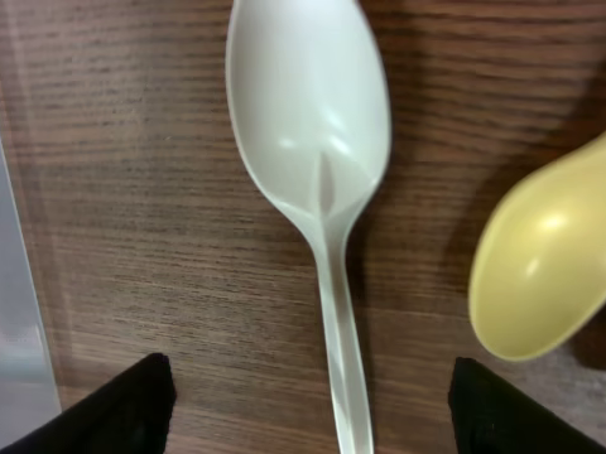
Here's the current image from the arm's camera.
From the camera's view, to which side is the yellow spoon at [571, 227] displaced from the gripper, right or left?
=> right
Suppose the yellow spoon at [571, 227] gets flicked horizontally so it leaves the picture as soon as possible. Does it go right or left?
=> right
